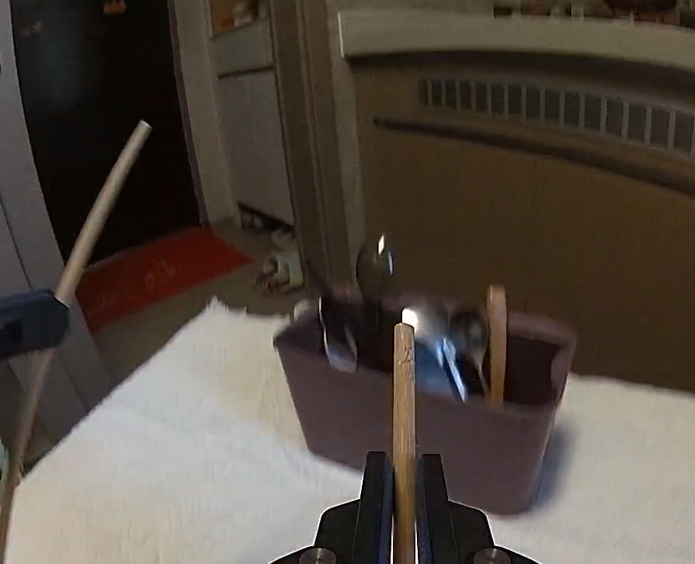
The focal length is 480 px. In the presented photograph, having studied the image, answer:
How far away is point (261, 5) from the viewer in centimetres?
197.3

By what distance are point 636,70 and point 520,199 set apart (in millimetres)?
329

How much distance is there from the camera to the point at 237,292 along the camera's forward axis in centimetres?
178.2

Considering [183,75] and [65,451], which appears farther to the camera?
[183,75]

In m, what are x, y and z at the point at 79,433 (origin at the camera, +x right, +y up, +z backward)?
(-0.273, -0.141, -0.410)

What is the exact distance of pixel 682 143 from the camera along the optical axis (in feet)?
1.742

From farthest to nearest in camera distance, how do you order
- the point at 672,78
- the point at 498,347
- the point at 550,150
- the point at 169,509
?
the point at 550,150 > the point at 672,78 > the point at 169,509 > the point at 498,347

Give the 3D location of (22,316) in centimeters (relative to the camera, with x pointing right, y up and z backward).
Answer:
(-11.8, -0.8, -14.4)

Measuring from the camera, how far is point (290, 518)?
30.7 centimetres

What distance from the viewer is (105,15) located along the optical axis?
1852 millimetres

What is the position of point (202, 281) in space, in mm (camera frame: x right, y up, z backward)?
(-601, 13, -1923)

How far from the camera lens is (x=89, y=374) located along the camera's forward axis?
0.988 metres

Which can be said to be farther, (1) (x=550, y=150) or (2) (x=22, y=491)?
(1) (x=550, y=150)

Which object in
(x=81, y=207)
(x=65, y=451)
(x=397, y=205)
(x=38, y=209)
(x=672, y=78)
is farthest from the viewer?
(x=81, y=207)

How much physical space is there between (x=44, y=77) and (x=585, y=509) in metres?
2.511

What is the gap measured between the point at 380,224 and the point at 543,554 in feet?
3.296

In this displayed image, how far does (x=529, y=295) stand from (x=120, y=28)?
2.214 metres

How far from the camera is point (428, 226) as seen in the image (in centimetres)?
105.5

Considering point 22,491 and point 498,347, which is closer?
point 498,347

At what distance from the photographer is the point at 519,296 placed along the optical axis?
898 millimetres

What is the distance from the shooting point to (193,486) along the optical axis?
0.341 meters

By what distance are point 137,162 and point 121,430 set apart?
84.31 inches

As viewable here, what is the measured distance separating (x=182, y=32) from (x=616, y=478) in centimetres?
241.8
